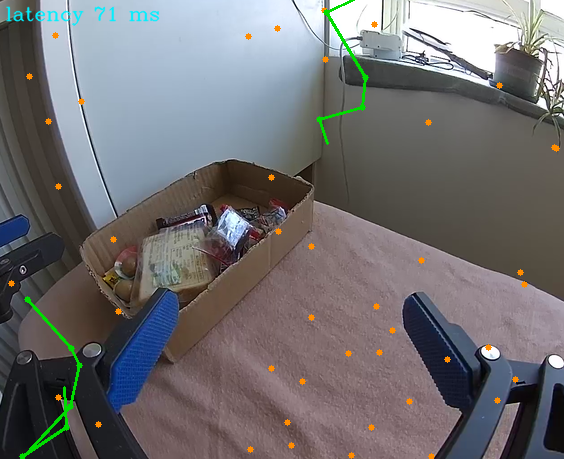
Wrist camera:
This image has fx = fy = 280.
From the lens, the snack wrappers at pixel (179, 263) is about 10 inches away.
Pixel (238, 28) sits 16 inches from the camera.
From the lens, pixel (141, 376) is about 3 inches away.
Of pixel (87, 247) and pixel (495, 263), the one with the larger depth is pixel (495, 263).
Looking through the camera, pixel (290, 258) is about 13 inches away.
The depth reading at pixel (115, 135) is 12 inches.
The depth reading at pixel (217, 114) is 18 inches.
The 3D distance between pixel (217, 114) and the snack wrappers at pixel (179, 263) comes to 12 inches.
